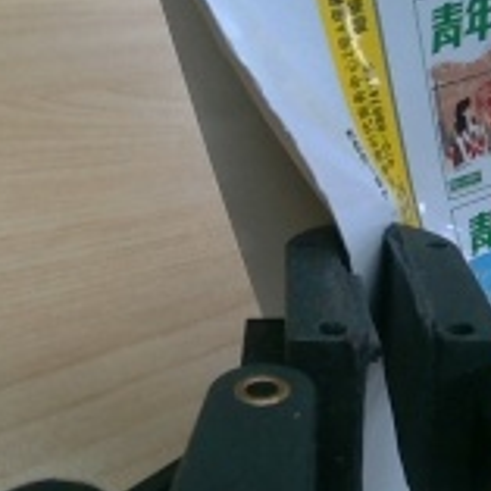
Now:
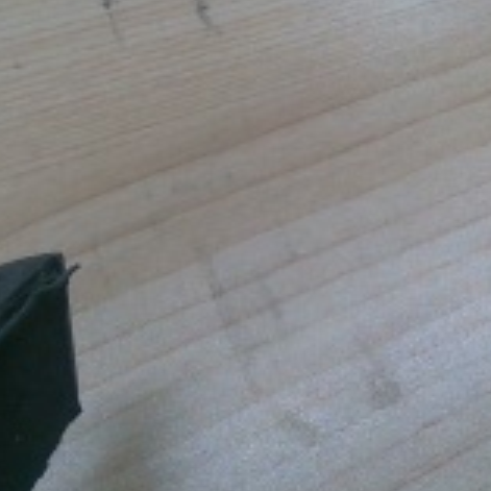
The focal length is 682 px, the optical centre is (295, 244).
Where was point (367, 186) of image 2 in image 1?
[90, 439]
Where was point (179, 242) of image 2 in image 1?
out of view
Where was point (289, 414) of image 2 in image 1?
out of view
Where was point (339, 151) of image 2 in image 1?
[69, 405]
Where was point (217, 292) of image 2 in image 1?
out of view
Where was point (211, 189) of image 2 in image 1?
out of view
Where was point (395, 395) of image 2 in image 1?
out of view
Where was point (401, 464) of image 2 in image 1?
out of view
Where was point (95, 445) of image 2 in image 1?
out of view
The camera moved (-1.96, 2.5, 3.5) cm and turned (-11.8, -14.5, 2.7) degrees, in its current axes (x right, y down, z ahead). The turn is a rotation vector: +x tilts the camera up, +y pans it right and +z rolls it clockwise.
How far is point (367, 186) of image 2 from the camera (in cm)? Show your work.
Same point in image 1: (90, 439)
Lens distortion: small
With the camera's turn undone = (90, 439) rotated by (11.8, 14.5, -2.7) degrees = (278, 293)
Shift in y = 293 - 186 = 107 px
Pixels from centre = 293 - 244 = 49 px
Depth = (focal length * move down - pixels from centre * move ahead) / shift = (682 * 2.5 - 49 * 3.5) / 107 = (1705 - 171.5) / 107 = 1533.5 / 107 = 14.3 cm
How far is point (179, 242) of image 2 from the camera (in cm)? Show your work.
Same point in image 1: out of view, so can't triangulate
Depth by eye ≈ 13.4 cm
